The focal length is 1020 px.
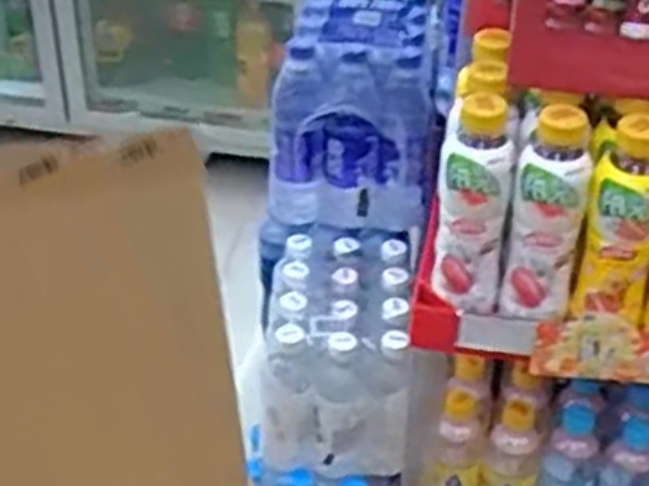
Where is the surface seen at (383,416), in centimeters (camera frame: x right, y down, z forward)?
(6.4, 18.9, 110.7)

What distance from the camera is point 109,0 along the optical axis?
2.494 metres

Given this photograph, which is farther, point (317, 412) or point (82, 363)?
point (317, 412)

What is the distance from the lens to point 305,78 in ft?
3.839

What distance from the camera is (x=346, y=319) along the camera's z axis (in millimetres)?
1107

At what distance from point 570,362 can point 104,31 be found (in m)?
1.926

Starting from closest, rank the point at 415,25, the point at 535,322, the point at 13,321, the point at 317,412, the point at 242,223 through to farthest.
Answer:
the point at 13,321 < the point at 535,322 < the point at 317,412 < the point at 415,25 < the point at 242,223

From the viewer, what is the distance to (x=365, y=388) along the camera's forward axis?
1.099 metres

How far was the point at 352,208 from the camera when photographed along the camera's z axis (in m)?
1.236

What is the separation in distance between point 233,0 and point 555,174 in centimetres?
171.4

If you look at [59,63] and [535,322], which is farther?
[59,63]

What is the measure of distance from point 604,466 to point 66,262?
0.716 m

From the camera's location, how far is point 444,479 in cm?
107.3

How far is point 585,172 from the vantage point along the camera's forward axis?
0.847 meters

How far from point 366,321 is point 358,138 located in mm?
224

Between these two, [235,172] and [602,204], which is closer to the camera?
[602,204]

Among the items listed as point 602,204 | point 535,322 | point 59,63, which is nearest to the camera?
point 602,204

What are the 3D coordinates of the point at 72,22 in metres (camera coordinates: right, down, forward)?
(-0.622, -0.545, 2.553)

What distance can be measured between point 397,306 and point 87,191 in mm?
636

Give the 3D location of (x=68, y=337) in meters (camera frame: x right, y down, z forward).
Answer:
(-0.136, 0.050, 0.547)

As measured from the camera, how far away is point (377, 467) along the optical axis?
3.789 feet

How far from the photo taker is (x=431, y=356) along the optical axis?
102.6cm

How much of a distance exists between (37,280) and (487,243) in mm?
476
